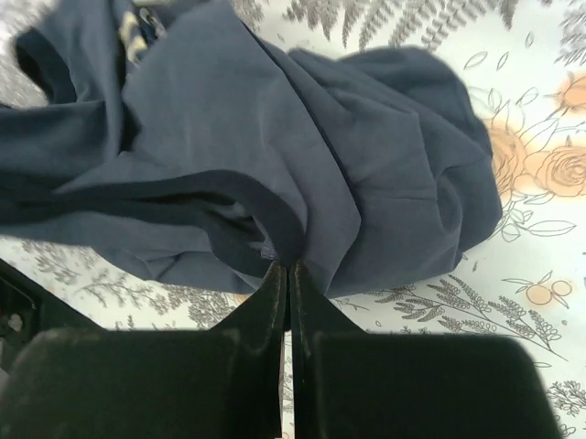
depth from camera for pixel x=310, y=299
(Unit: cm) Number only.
10.1

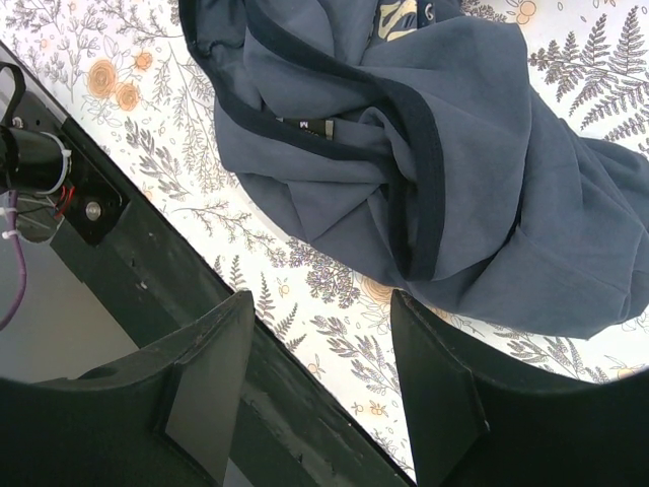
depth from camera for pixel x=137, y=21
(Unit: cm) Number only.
39.5

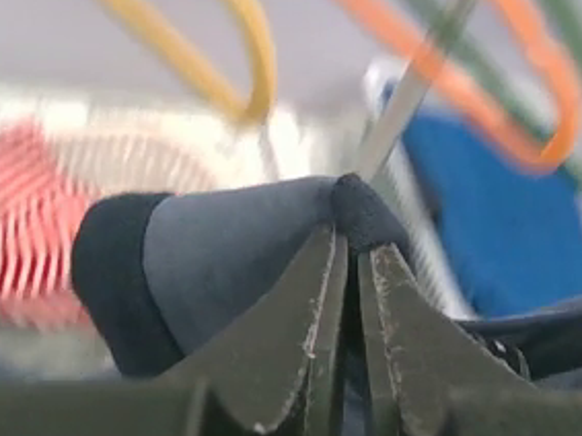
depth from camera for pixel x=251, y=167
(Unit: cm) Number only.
87.8

